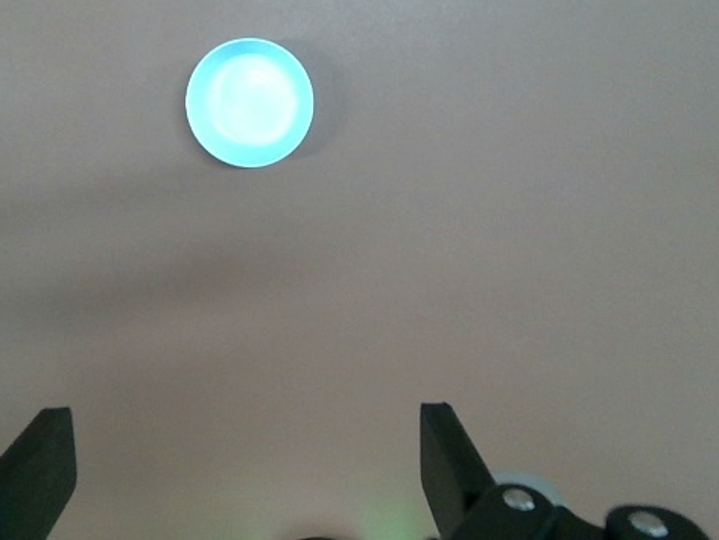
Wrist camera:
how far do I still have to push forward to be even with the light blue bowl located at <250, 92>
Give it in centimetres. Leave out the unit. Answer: 43.0
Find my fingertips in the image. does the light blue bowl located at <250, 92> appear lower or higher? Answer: higher
